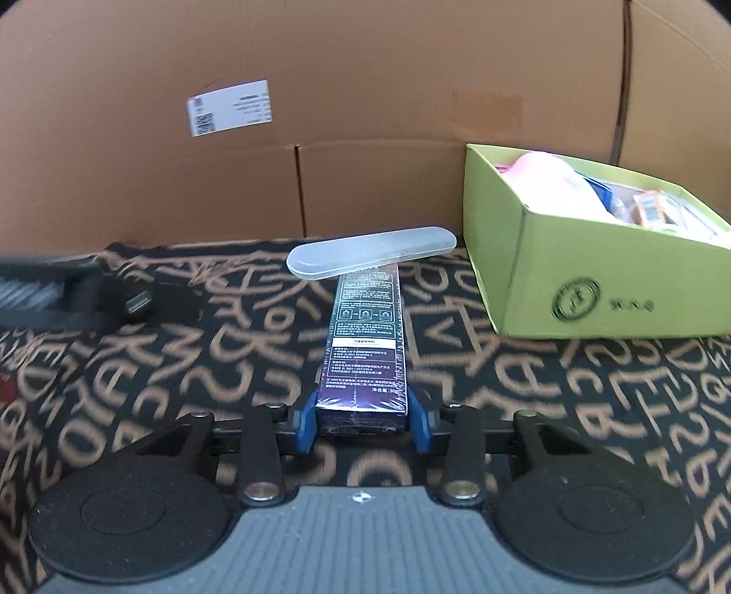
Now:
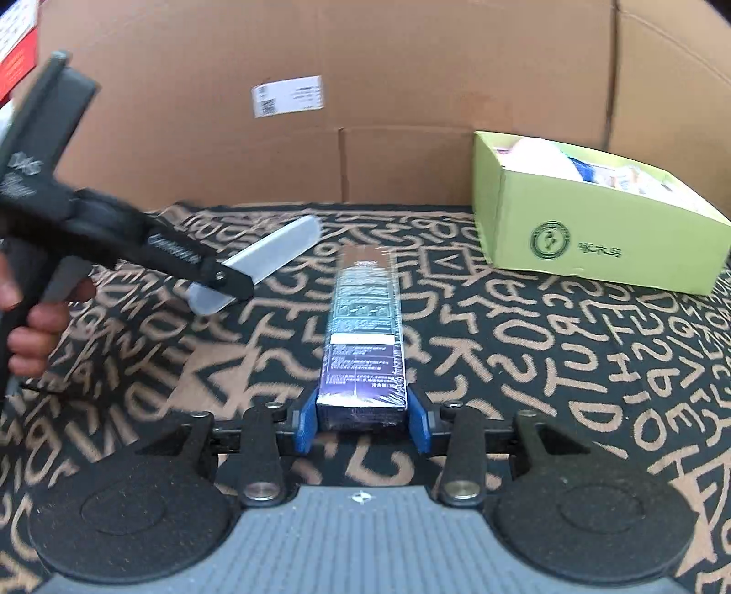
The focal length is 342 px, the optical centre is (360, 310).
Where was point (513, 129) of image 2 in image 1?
[509, 140]
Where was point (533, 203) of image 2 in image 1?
[561, 255]
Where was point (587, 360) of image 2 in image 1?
hidden
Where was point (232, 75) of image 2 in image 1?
[163, 86]
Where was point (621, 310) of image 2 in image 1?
[653, 379]
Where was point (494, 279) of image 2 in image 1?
[505, 357]
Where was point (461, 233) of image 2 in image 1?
[454, 281]
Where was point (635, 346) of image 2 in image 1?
[673, 432]
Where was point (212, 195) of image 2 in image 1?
[150, 233]
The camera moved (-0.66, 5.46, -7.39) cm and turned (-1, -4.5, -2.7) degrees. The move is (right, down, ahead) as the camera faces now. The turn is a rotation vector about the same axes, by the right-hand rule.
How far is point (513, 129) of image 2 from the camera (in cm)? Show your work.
Same point in image 1: (509, 140)
Lens distortion: too large to triangulate
Estimated depth ≈ 33.6 cm
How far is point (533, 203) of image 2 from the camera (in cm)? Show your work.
Same point in image 1: (561, 255)
Lens distortion: too large to triangulate
Estimated depth ≈ 23.0 cm
